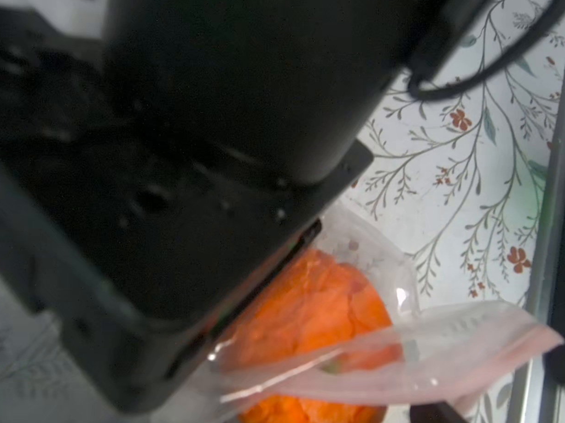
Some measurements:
Can you tell if the spot at pixel (468, 98) is closer to the camera than the spot at pixel (424, 290)?
no
In terms of distance from the camera, does the spot at pixel (531, 181) exceed the spot at pixel (527, 406)?
yes
ok so the spot at pixel (541, 259) and the spot at pixel (17, 382), which one is further away from the camera in this shot
the spot at pixel (541, 259)
Kindly provide the distance between the spot at pixel (531, 181) and the spot at pixel (527, 406).
0.129 m
Range to the spot at pixel (528, 226)?
0.193 m
Using depth, how far is the spot at pixel (541, 259) from the spot at pixel (17, 382)?
0.268 m
